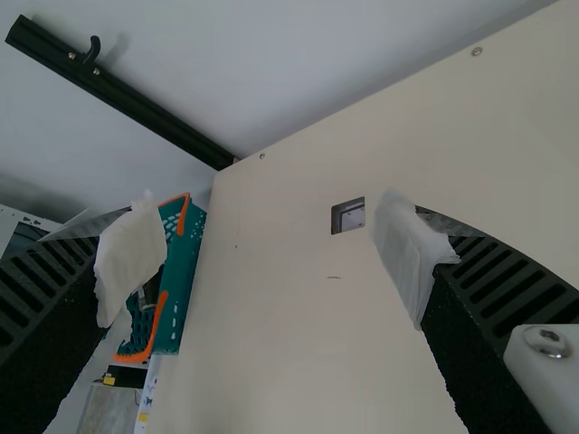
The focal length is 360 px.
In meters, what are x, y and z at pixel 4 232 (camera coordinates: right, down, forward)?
(-0.833, 0.048, 1.025)

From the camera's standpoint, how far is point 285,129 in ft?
2.616

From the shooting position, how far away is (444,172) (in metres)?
0.466

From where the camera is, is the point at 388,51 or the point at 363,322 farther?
the point at 388,51

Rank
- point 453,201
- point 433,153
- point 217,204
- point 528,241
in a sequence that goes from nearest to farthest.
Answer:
1. point 528,241
2. point 453,201
3. point 433,153
4. point 217,204

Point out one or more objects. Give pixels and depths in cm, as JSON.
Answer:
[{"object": "basket", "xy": [185, 299], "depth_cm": 75.8}]

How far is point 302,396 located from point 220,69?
1.897 feet

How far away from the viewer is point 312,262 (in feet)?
1.845

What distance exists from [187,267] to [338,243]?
1.276 ft

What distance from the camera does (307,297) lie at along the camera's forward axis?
543 mm

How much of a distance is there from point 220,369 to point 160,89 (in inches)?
22.08

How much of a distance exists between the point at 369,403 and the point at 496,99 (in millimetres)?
413

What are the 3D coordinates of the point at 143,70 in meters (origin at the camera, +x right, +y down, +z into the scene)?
(-0.288, -0.287, 0.692)

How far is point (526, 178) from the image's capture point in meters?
0.395

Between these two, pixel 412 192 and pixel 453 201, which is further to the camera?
pixel 412 192

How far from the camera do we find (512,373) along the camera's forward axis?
2.40 inches

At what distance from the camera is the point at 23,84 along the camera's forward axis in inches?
28.69

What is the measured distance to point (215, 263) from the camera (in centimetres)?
74.0
